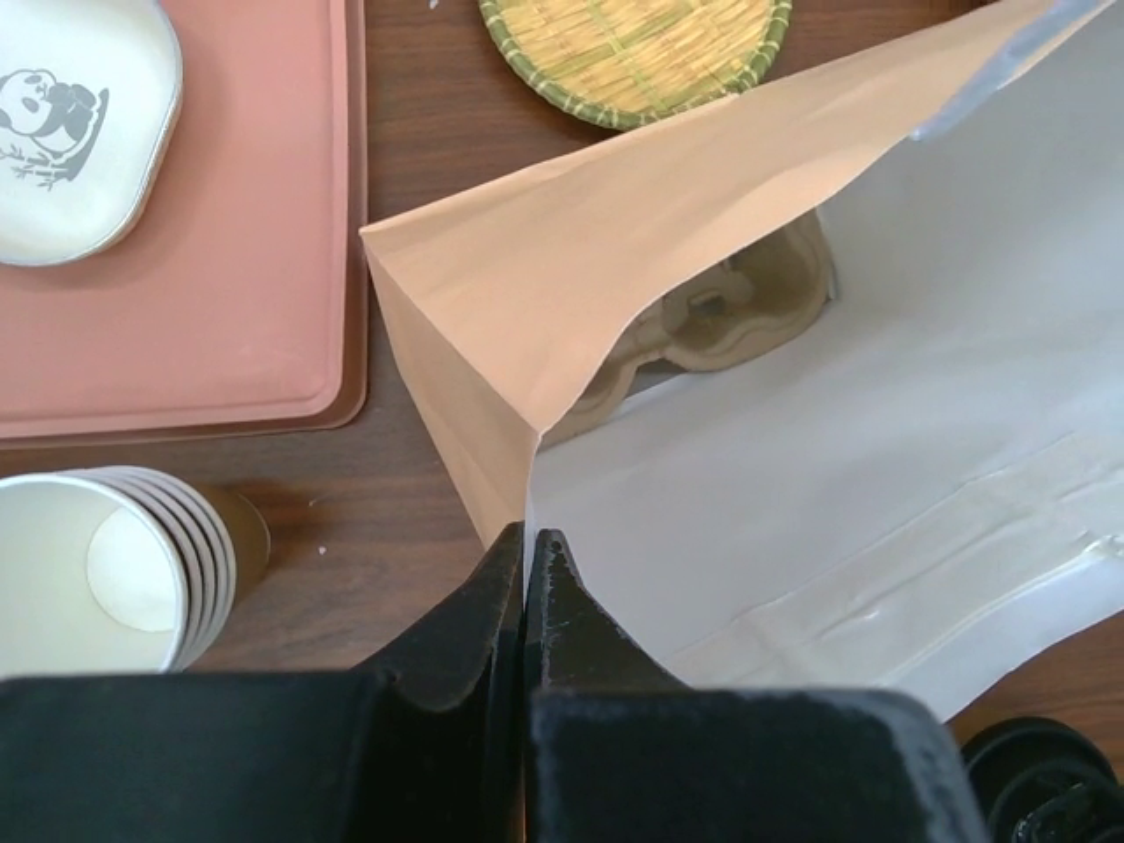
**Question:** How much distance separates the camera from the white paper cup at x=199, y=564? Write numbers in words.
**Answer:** Two hundred forty-seven millimetres.

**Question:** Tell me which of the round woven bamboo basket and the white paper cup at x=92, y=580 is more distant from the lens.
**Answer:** The round woven bamboo basket.

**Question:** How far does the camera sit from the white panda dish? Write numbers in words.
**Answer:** Three hundred thirty-one millimetres.

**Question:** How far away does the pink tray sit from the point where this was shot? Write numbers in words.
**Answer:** Three hundred forty-nine millimetres.

